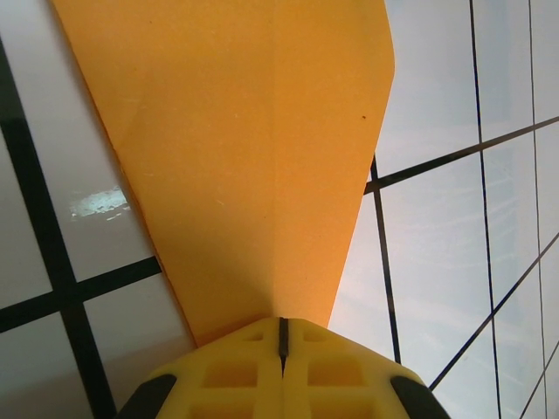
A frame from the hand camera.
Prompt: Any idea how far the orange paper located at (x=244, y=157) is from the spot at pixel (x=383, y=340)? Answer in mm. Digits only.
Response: 92

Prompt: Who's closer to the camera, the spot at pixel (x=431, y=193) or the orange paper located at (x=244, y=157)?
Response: orange paper located at (x=244, y=157)

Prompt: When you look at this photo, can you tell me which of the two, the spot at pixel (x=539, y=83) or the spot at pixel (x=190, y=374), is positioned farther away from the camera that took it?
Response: spot at pixel (x=539, y=83)

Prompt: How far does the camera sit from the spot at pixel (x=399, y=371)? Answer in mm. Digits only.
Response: 65

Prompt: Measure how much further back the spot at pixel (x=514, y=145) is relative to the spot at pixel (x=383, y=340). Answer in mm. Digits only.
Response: 89

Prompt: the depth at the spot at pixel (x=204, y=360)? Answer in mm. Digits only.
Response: 70

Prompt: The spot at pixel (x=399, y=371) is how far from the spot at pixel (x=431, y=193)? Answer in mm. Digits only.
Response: 105

